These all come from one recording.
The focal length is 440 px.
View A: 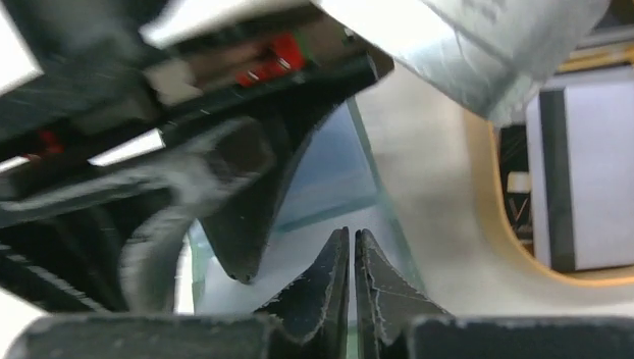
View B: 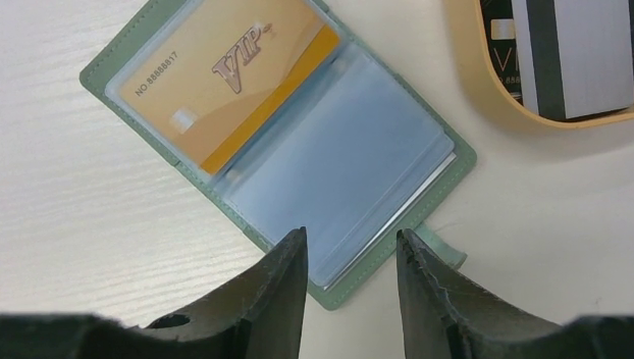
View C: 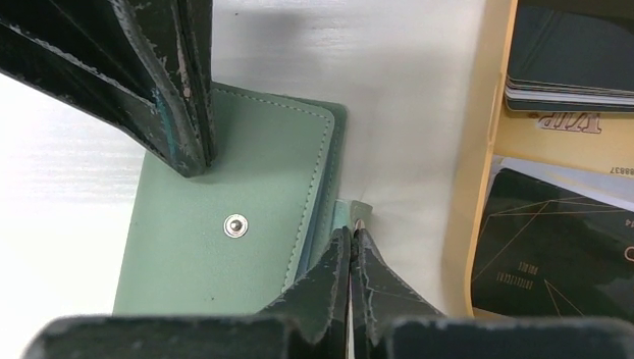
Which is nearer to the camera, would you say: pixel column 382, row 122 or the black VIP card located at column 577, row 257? black VIP card located at column 577, row 257
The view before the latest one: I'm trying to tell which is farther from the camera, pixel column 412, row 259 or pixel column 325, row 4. pixel column 325, row 4
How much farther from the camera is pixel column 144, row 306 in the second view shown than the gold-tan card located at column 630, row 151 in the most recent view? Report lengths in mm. 34
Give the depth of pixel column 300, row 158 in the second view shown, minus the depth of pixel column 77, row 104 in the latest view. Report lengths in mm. 60
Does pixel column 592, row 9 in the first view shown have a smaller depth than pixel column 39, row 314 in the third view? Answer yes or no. Yes.
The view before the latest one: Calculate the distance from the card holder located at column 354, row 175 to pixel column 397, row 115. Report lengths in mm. 35
